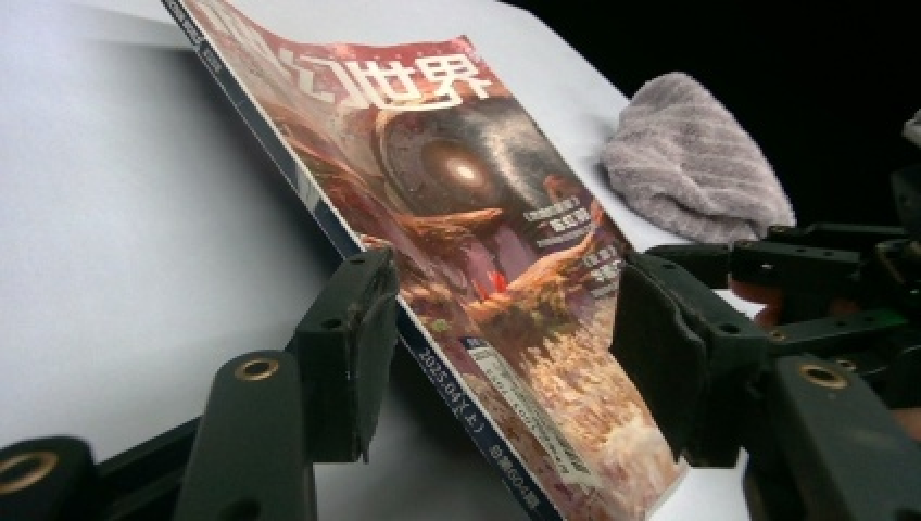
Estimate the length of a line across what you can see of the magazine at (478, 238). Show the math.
Actual size: about 25.5 cm
Edge pixels: (338, 42), (662, 496)
Size in the image = sqrt((662 - 338)^2 + (496 - 42)^2) = 558 px
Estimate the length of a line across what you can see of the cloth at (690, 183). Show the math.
Actual size: about 8.9 cm
Edge pixels: (652, 222), (742, 131)
Size in the image = sqrt((742 - 652)^2 + (222 - 131)^2) = 128 px
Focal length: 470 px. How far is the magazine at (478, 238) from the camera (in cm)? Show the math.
Distance = focal length * actual size / size in the image = 470 * 25.5 / 558 = 21.5 cm
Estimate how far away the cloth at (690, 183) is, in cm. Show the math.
Distance = focal length * actual size / size in the image = 470 * 8.9 / 128 = 32.7 cm
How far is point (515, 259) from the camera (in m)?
0.20
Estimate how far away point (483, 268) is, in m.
0.19
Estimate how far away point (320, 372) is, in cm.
7.1
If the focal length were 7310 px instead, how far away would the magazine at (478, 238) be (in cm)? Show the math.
Distance = focal length * actual size / size in the image = 7310 * 25.5 / 558 = 334.1 cm
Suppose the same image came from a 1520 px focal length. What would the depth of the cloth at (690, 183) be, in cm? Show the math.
Distance = focal length * actual size / size in the image = 1520 * 8.9 / 128 = 105.7 cm
